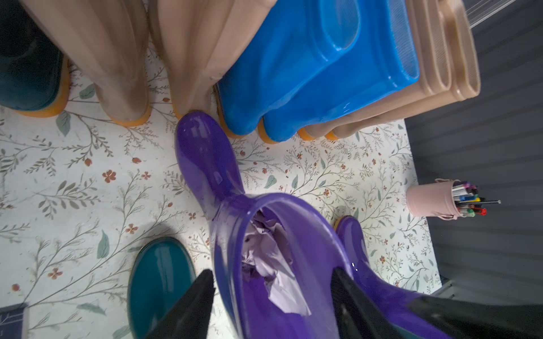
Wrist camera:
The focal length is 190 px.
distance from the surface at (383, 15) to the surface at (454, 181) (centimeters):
53.6
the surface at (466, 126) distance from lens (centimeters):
57.6
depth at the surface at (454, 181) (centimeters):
51.2
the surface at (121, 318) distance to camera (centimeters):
25.5
